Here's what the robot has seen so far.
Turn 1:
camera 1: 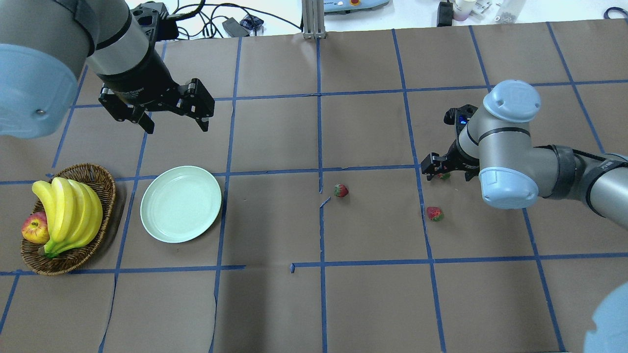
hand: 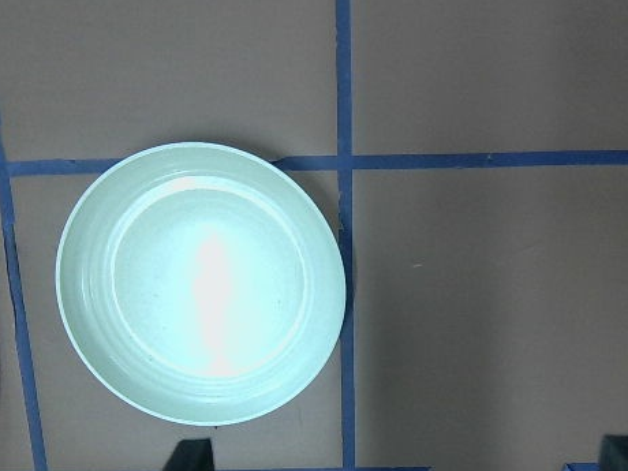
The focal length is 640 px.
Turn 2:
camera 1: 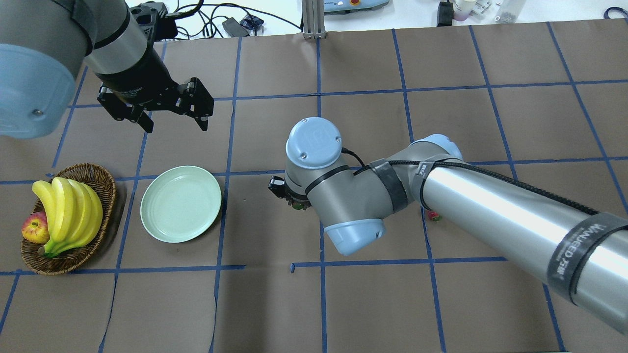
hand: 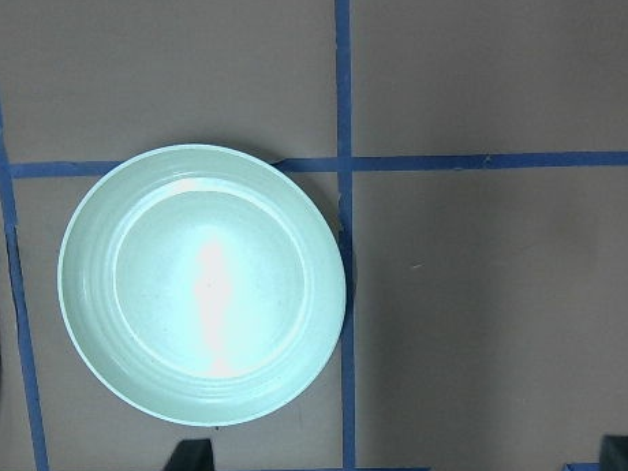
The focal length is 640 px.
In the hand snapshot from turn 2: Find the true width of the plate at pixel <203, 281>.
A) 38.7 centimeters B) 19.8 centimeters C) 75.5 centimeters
B
